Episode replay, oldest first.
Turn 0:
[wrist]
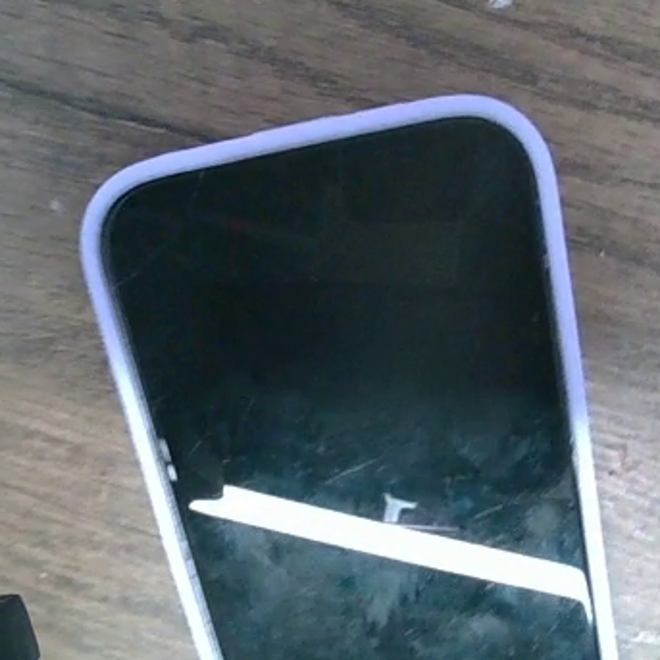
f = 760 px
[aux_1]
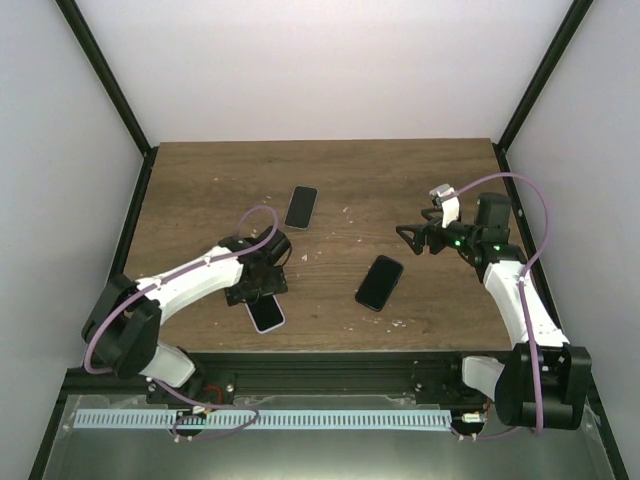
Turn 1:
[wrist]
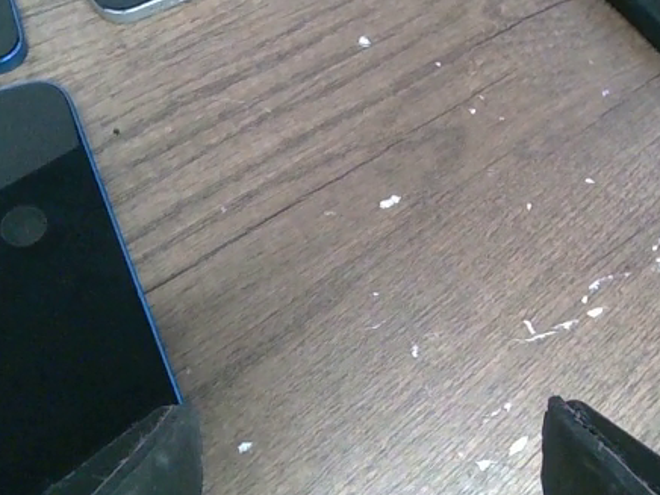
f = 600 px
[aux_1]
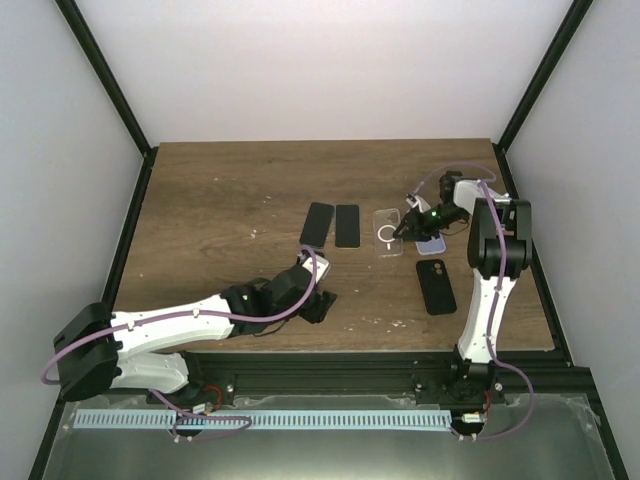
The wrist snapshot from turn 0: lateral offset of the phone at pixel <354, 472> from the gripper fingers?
left 0.5cm
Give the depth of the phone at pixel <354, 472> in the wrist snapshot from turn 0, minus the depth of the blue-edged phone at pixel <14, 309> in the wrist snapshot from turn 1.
-6.4cm
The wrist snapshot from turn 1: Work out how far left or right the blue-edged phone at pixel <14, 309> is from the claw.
left 11.6cm
